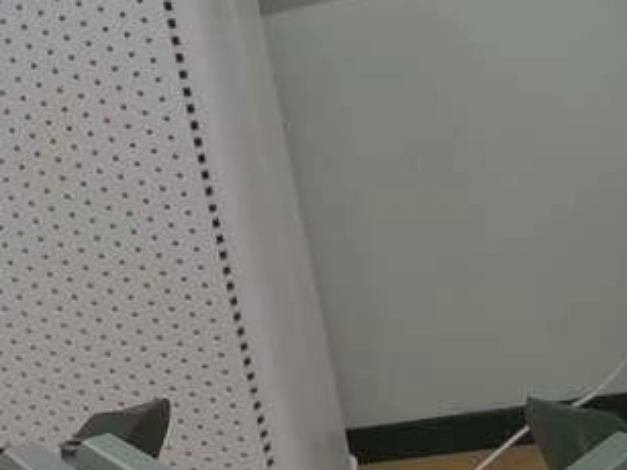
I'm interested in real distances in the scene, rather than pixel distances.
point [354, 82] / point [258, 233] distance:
0.469 m.
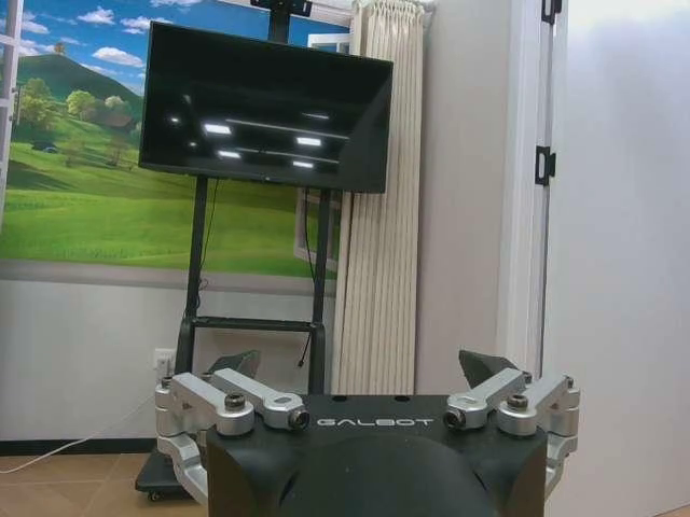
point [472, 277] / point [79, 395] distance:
1.617 m.
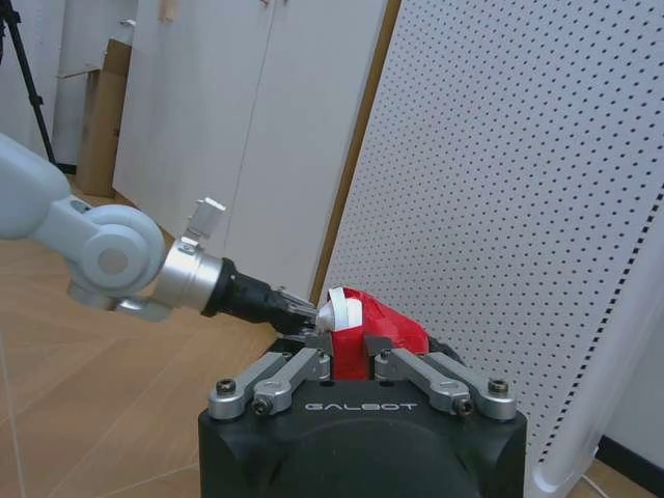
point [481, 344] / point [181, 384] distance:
0.585 m.
